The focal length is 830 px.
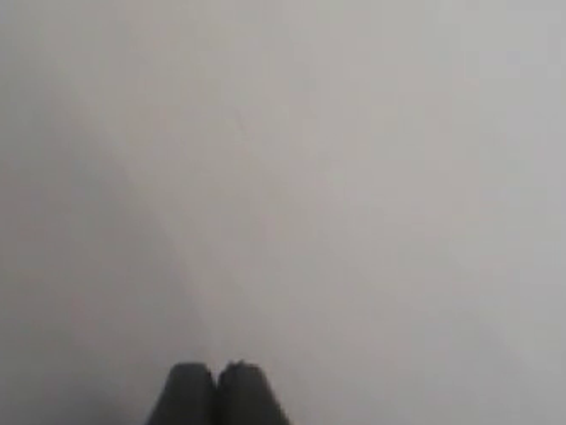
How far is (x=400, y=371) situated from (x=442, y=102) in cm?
5.1

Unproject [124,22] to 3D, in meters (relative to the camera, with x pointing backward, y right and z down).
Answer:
(-0.128, -0.024, -0.029)

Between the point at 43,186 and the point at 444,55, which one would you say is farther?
the point at 444,55

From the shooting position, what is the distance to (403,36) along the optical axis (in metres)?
0.157

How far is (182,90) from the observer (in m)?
0.131

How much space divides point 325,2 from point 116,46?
0.137 ft

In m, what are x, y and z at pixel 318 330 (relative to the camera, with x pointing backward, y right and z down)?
(-0.135, 0.006, 0.019)

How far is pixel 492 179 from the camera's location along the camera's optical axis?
16.2cm

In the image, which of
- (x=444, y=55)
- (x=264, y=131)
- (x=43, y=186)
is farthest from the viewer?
(x=444, y=55)

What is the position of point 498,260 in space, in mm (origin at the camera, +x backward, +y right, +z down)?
(-158, 39, 9)

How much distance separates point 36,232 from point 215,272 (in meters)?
0.028

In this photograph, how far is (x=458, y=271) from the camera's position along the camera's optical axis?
6.01 inches

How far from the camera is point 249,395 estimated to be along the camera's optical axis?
104 mm

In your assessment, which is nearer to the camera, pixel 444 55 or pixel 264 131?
pixel 264 131

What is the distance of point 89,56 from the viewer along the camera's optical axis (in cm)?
12.3

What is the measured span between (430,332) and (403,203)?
0.023 meters

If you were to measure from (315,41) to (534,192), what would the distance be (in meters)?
0.054

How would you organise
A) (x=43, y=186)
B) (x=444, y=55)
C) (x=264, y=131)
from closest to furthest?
(x=43, y=186) < (x=264, y=131) < (x=444, y=55)

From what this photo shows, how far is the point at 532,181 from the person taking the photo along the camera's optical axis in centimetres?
16.7

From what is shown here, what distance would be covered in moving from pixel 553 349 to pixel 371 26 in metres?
0.068

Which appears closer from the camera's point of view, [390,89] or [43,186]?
[43,186]

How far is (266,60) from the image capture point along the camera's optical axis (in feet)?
0.459

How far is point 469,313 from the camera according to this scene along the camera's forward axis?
152 millimetres
